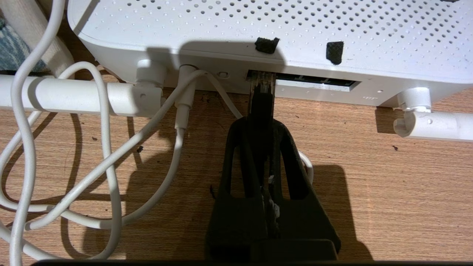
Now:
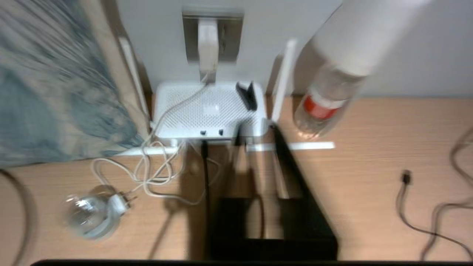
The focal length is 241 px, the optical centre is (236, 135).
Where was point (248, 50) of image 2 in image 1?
out of view
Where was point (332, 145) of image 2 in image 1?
out of view
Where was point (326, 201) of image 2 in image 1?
out of view
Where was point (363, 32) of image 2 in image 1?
out of view
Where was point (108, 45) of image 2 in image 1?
out of view
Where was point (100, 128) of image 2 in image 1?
out of view
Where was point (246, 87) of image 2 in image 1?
out of view
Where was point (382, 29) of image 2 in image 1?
out of view
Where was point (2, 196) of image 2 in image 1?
out of view
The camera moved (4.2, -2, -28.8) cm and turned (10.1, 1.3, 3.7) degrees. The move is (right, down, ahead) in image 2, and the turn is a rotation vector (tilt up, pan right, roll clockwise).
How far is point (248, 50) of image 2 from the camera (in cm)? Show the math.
Same point in image 1: out of view, so can't triangulate
Depth: about 41.2 cm
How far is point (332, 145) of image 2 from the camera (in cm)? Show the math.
Same point in image 1: out of view, so can't triangulate
Depth: about 45.6 cm
